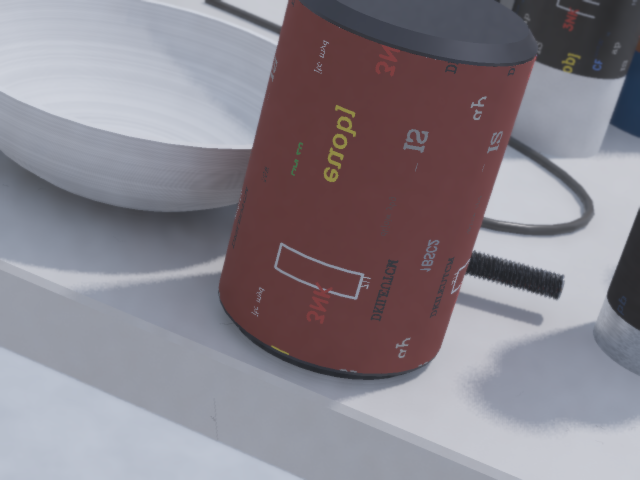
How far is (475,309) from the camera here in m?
0.49

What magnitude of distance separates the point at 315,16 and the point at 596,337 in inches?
6.72

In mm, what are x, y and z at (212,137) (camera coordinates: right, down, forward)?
(-42, -40, 554)

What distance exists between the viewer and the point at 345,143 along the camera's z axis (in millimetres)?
393

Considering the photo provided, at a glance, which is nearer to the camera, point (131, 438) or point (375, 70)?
point (375, 70)

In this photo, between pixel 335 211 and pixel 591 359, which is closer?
pixel 335 211

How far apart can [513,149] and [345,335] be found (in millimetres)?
256

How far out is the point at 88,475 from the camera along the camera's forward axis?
1643 mm

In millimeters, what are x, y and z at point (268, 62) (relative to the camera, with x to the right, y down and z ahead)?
(-20, -70, 560)

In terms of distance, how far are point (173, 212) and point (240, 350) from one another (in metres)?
0.09

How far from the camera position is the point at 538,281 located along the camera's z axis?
493 millimetres

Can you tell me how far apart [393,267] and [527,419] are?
0.223ft

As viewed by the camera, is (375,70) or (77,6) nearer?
(375,70)

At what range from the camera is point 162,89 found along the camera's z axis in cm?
56.7

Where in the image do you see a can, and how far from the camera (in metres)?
(372, 178), 0.395 metres

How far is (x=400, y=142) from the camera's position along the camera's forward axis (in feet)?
1.28

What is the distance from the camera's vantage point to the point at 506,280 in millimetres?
494

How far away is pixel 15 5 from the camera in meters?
0.54
